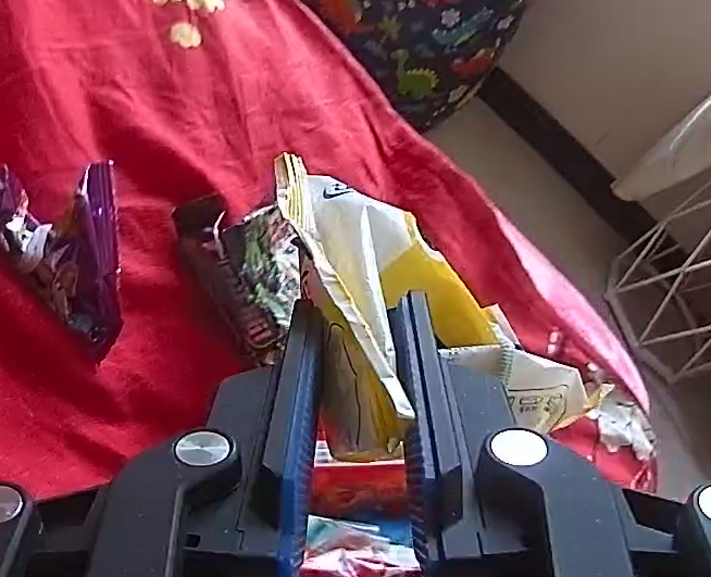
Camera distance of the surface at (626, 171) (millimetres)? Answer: 1472 mm, roughly.
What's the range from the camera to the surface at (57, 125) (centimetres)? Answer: I'd estimate 24.9 cm.
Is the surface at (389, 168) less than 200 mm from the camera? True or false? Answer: False
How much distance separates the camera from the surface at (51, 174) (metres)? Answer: About 0.238 m from the camera.
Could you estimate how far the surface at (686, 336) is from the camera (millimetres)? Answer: Maybe 1355 mm.
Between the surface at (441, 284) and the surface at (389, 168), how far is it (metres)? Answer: Roughly 0.232 m.
